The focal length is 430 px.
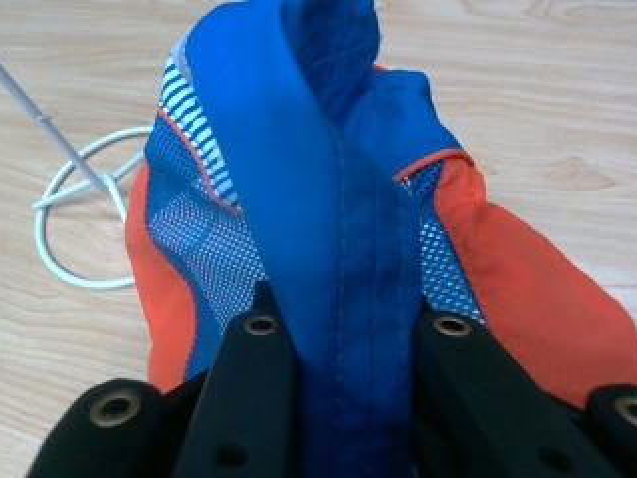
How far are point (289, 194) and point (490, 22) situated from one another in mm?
354

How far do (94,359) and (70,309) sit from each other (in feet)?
0.13

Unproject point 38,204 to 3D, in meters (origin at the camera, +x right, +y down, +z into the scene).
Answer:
(-0.204, -0.025, 0.299)

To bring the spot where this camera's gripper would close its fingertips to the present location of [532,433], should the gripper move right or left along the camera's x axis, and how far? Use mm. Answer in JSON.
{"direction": "right", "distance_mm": 25}

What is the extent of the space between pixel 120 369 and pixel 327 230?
0.22m

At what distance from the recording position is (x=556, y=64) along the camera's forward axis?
331 mm

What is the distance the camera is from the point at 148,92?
362 millimetres

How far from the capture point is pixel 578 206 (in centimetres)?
27.2

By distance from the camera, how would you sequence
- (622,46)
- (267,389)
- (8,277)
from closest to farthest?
(267,389) → (8,277) → (622,46)

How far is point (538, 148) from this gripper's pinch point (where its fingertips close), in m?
0.24

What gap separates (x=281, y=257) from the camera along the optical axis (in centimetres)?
7.9

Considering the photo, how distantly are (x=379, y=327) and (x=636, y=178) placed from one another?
0.28m

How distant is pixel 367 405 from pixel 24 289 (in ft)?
0.94

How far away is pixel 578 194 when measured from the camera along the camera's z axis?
276 millimetres

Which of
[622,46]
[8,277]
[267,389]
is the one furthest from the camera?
[622,46]

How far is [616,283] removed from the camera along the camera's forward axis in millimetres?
246

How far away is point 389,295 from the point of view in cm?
7.9

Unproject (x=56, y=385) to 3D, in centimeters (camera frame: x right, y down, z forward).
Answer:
(-15.3, 8.6, 24.1)

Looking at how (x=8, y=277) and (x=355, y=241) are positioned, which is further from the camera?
(x=8, y=277)

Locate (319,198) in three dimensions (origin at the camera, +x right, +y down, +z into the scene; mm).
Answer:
(0, -8, 80)

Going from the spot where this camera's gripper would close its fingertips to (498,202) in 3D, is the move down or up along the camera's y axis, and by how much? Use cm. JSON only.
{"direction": "up", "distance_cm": 3.2}

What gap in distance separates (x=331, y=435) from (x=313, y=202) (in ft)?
0.13

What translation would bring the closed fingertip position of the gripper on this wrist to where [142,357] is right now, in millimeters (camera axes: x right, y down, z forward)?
(-104, 61, 133)

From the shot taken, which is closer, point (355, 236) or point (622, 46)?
point (355, 236)

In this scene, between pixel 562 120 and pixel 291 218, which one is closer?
pixel 291 218

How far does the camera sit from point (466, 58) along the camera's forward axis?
1.127 feet

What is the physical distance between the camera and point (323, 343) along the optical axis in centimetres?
7.5
